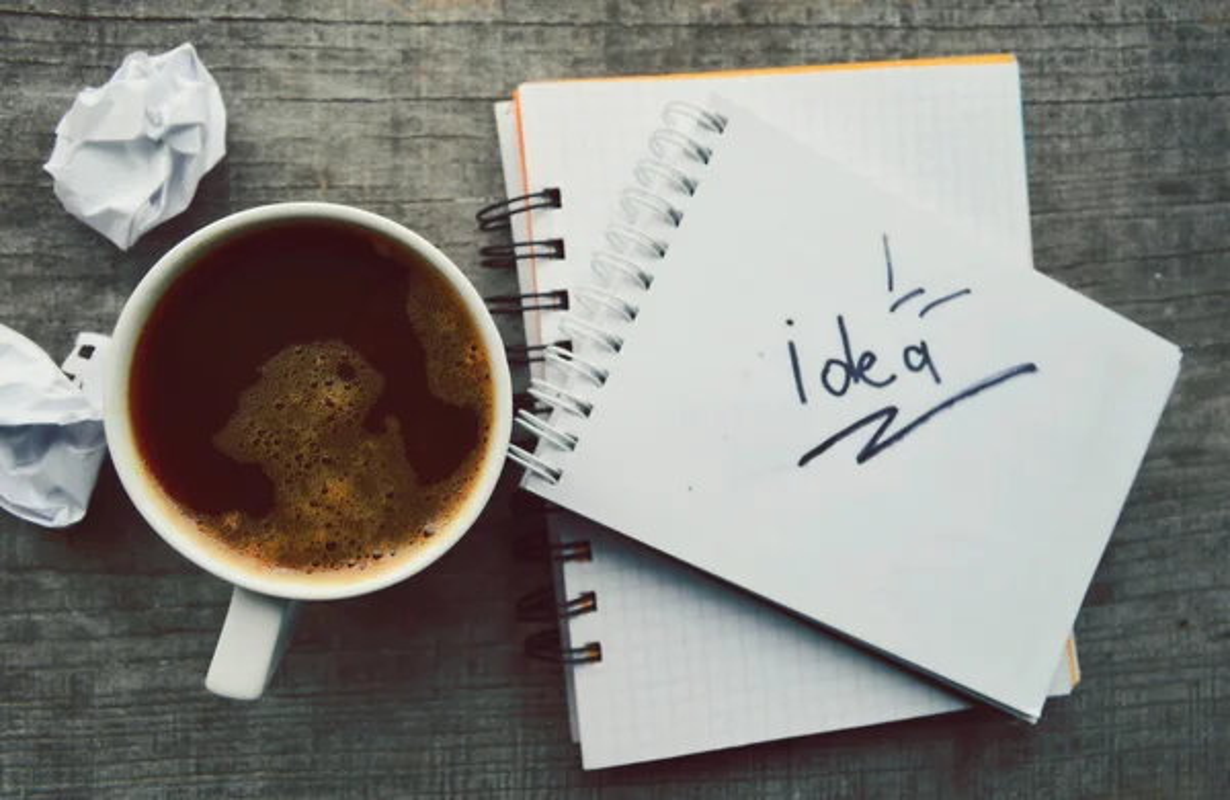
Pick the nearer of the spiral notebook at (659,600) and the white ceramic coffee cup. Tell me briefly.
The white ceramic coffee cup sits closer.
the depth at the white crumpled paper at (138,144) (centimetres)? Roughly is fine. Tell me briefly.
40 cm.
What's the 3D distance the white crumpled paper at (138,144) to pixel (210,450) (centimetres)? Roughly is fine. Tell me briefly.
About 9 cm apart.
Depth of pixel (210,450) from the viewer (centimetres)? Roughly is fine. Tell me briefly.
Approximately 36 cm.
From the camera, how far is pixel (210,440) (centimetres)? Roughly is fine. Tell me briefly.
Around 36 cm.
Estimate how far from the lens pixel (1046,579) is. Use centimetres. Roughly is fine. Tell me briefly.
That's 41 cm.
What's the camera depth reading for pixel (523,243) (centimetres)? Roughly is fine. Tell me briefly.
Maybe 40 cm.
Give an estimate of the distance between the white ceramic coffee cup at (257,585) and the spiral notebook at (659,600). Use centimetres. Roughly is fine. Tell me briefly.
11 cm or so.
